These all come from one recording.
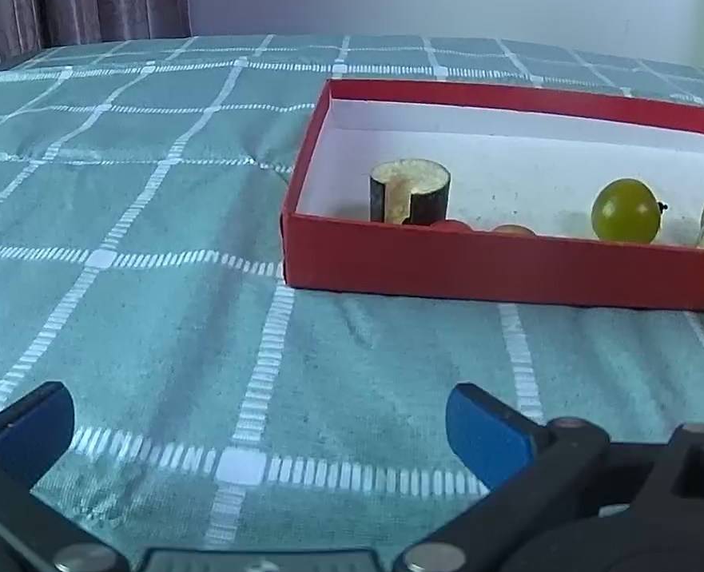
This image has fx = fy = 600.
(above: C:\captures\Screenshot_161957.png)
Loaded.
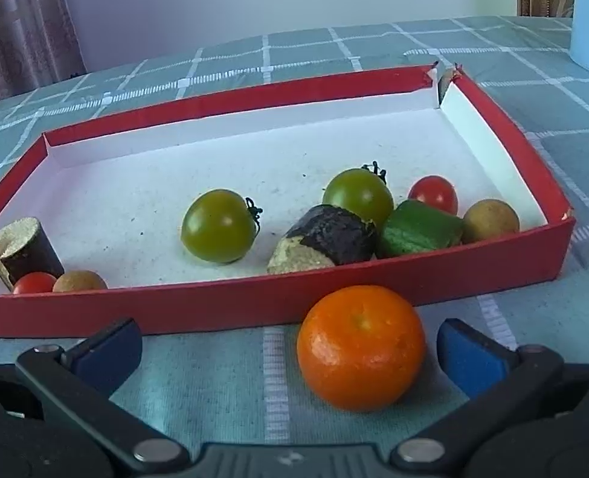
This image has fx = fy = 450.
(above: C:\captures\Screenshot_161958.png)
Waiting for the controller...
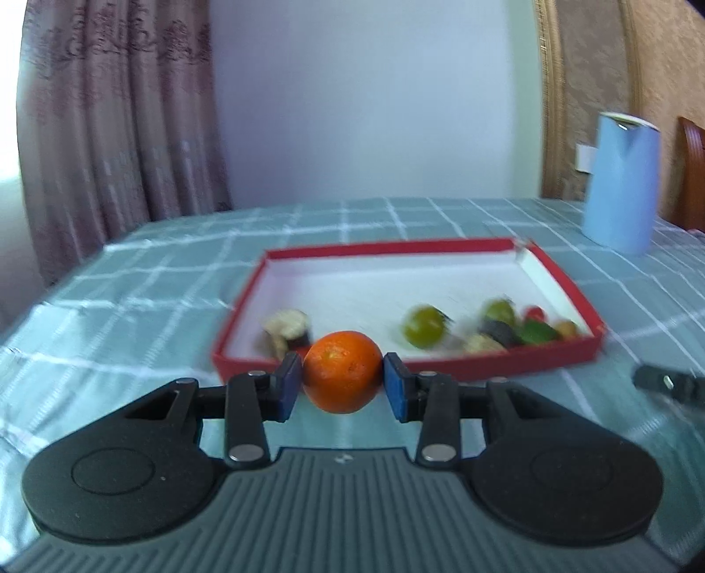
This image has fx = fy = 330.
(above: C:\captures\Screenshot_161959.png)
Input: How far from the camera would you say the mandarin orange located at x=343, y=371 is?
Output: The depth is 12.4 cm.
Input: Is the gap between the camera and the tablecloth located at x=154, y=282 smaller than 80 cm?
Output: yep
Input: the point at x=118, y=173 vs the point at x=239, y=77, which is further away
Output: That's the point at x=239, y=77.
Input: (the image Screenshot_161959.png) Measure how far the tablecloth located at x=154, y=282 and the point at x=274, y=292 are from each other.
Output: Just about 18.7 cm.
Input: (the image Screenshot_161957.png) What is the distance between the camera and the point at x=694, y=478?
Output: It's roughly 8.6 cm from the lens.
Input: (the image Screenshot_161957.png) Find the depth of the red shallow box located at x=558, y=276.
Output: Approximately 22.7 cm.
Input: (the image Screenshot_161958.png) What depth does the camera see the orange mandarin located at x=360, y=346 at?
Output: I'd say 13.7 cm.
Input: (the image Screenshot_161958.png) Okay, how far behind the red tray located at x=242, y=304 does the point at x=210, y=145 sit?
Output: About 14.6 cm further away.
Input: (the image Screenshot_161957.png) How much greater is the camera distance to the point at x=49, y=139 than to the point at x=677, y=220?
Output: Roughly 7.7 cm farther from the camera.
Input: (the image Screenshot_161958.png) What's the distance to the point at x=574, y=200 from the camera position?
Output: It's roughly 21.9 cm from the lens.
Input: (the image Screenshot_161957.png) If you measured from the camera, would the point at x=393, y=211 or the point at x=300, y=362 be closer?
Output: Going with the point at x=300, y=362.
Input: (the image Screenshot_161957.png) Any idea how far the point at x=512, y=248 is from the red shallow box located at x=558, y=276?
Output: Looks like 2.5 cm.
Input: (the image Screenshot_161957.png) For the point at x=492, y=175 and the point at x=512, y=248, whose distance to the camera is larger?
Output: The point at x=492, y=175, by depth.
